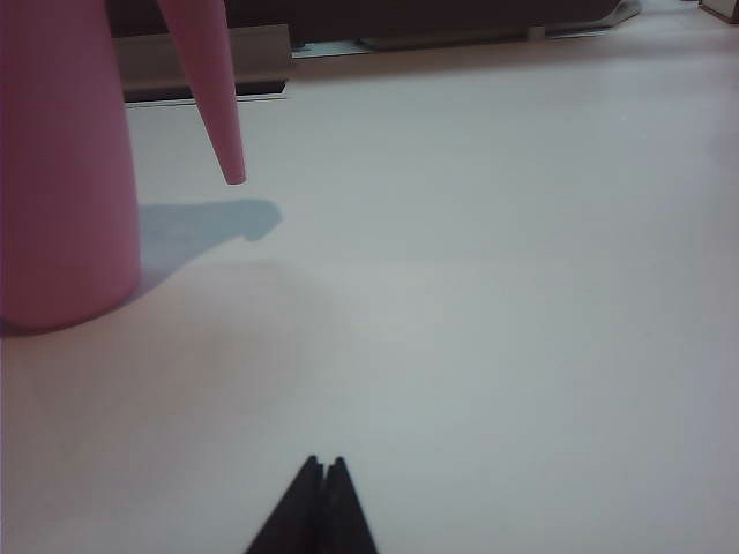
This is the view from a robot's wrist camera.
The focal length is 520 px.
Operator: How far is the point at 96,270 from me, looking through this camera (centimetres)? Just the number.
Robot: 30.2
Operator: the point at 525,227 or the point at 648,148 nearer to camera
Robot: point at 525,227
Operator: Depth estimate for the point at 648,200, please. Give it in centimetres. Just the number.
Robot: 37.8
